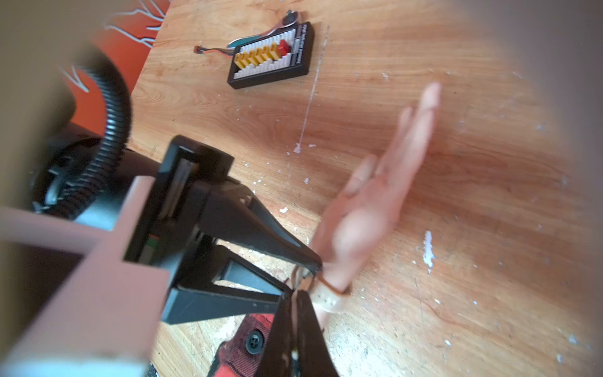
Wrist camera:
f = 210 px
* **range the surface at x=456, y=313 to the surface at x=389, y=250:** 2.5 inches
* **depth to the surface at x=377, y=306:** 7.7 inches
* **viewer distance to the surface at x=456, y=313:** 6.7 inches
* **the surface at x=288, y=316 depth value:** 3.0 inches
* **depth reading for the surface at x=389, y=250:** 7.9 inches
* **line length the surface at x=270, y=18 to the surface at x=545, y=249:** 17.5 inches
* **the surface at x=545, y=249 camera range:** 6.1 inches
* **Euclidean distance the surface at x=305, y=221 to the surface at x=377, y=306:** 4.1 inches
